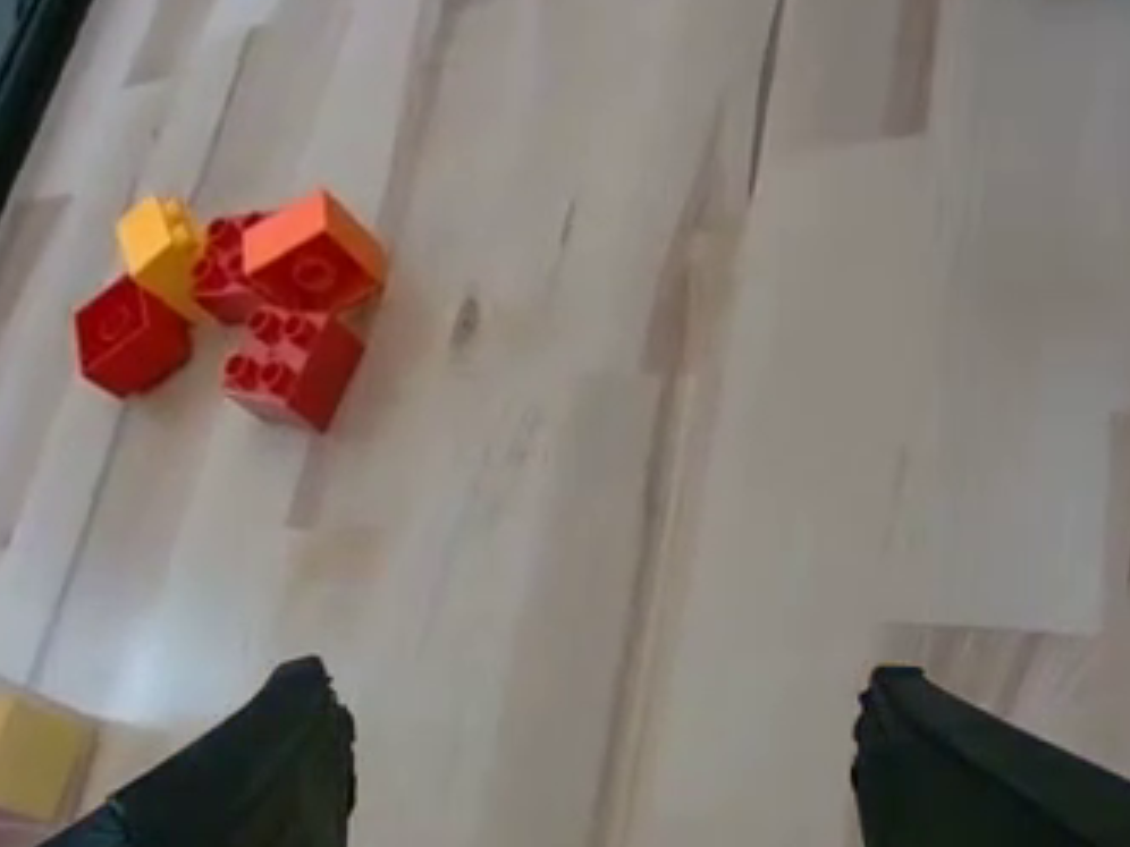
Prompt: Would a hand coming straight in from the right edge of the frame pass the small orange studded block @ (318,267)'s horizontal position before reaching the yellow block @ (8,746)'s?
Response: yes

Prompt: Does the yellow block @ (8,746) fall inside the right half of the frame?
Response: no

